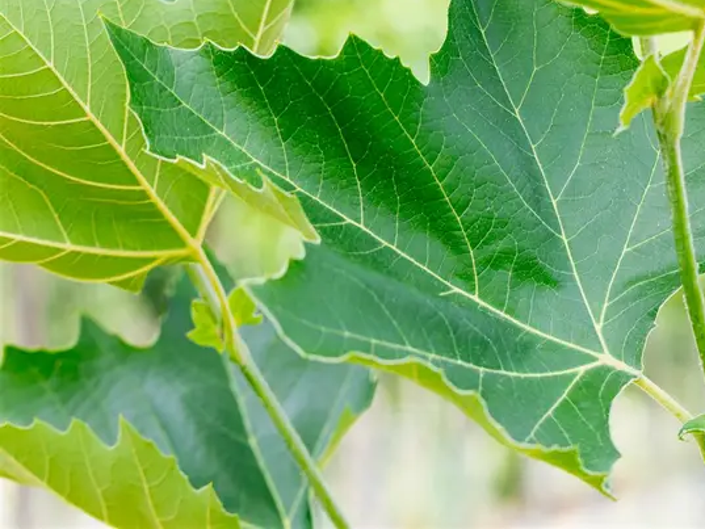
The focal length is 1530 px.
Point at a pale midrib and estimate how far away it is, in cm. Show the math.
Pixel: (389, 244)
Edges: (137, 59), (641, 374)
Span in the image = √((641 - 137)² + (374 - 59)²) = 594 px
Real span ≈ 15.7 cm
Distance = focal length · real span / span in the image = 1530 · 15.7 / 594 = 40.4 cm
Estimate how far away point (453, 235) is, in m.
0.392
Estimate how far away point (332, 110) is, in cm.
37.8
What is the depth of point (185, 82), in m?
0.366
